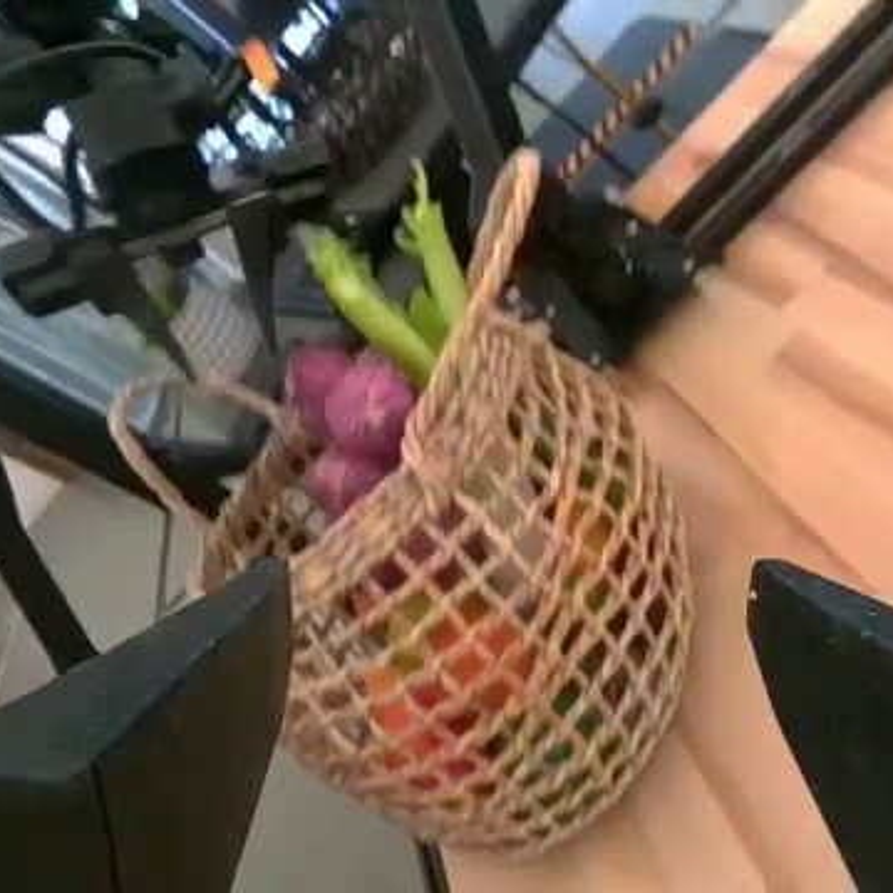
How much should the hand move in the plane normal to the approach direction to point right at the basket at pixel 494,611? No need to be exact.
Right 0.01 m, down 0.16 m

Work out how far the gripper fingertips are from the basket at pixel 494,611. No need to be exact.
Around 0.30 m

